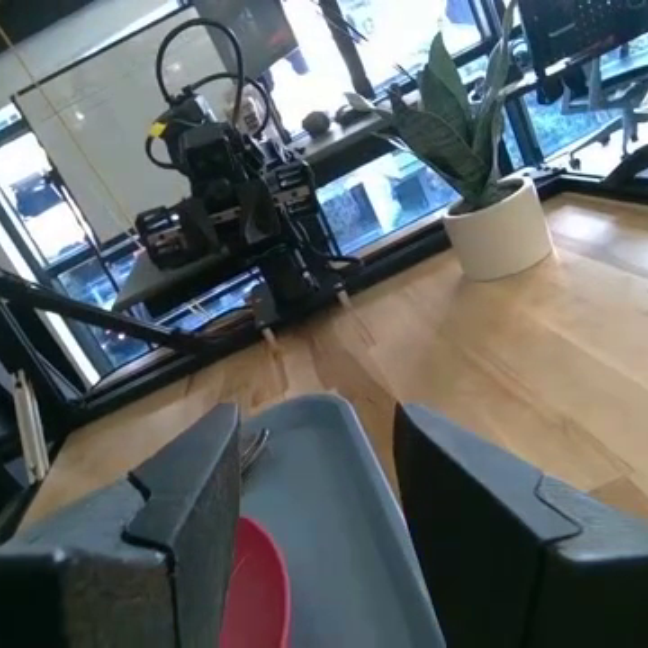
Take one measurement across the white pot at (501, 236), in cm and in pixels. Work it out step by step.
Real size ≈ 9.2 cm
Opposite edges: (454, 249), (542, 213)
Apparent size = √((542 - 454)² + (249 - 213)²) = 95 px
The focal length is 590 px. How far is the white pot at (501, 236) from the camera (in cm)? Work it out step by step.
Distance = focal length · real size / apparent size = 590 · 9.2 / 95 = 57.1 cm
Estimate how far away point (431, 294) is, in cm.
64.6
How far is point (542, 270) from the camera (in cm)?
56.8
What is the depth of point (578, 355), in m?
0.424
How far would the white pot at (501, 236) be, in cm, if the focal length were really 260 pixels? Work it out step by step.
Distance = focal length · real size / apparent size = 260 · 9.2 / 95 = 25.2 cm
